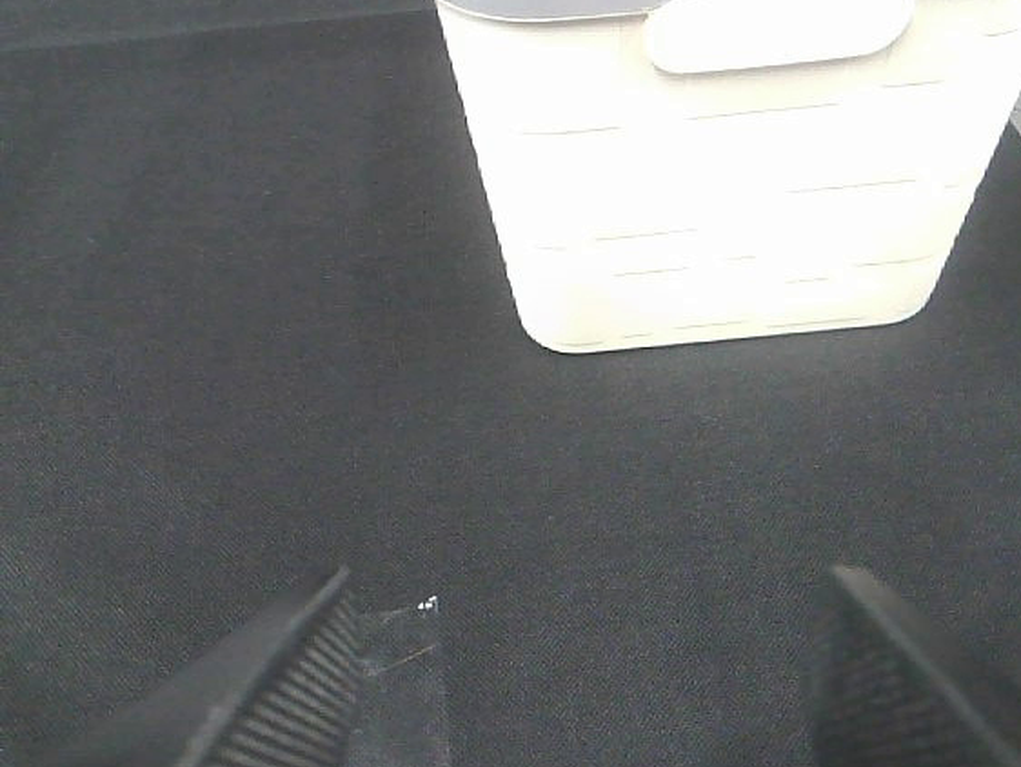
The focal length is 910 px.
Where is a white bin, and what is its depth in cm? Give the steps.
Position in the image: (713, 166)
Edges: (482, 172), (983, 172)
Size in the image = 983 − 482 = 501 px
True size ≈ 20.9 cm
Distance = focal length × true size / size in the image = 910 × 20.9 / 501 = 38.0 cm
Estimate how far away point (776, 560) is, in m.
0.388
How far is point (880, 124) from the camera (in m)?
0.355
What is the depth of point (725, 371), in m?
0.453
